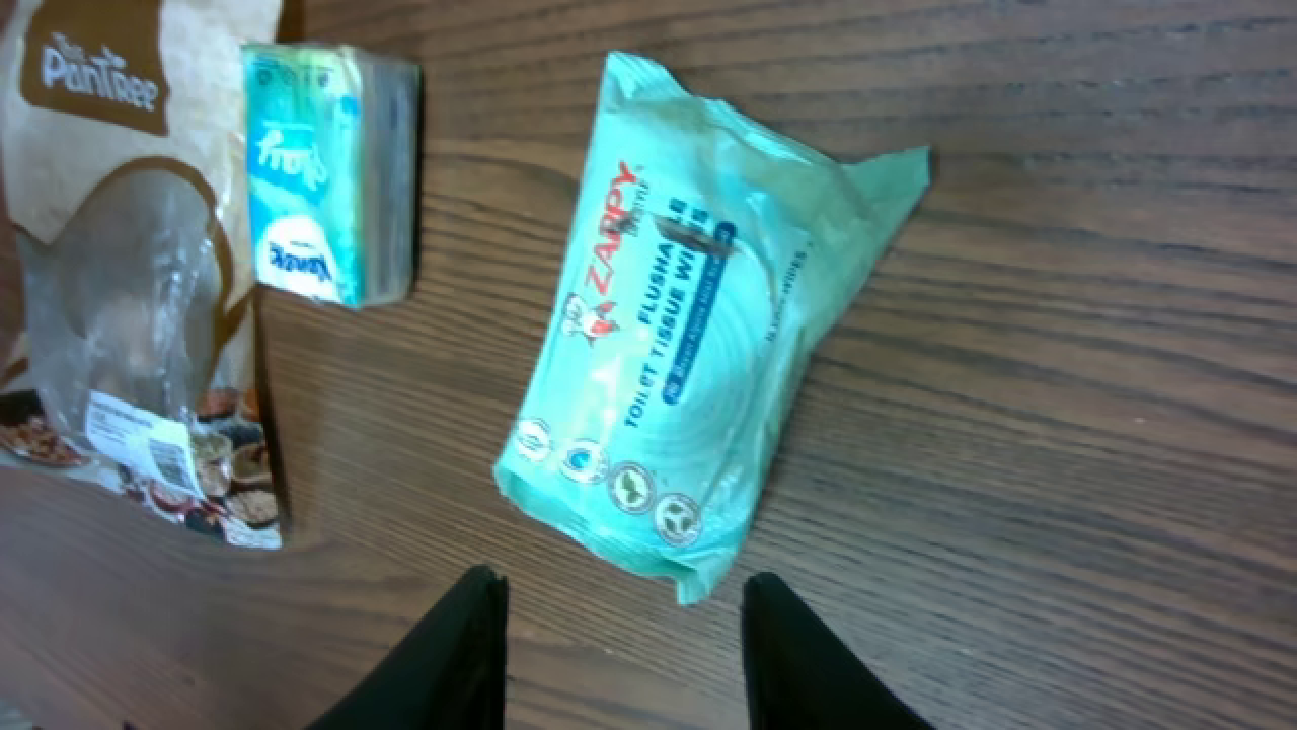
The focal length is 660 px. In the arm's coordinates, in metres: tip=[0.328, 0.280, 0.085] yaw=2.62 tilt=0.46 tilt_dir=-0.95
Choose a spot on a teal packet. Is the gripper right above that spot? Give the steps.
Teal packet: at (732, 234)
Where the gripper would land: (762, 445)
Offset right in the picture ~ -0.009 m
Offset up in the picture ~ 0.049 m
Picture right, in the arm's axes = (cos(yaw), sin(yaw)) = (cos(2.62), sin(2.62)) = (-0.867, 0.498)
Picture up, in the arm's axes = (-sin(yaw), cos(yaw)) = (-0.498, -0.867)
Move = offset right * picture right + offset up * picture up = -0.009 * (-0.867, 0.498) + 0.049 * (-0.498, -0.867) = (-0.017, -0.047) m
Goal = tip + move = (0.328, 0.280) + (-0.017, -0.047) = (0.311, 0.233) m
Distance to move = sqrt((-0.017)**2 + (-0.047)**2) = 0.050 m
Lined up (within 0.02 m)? 0.050 >= 0.02, so no
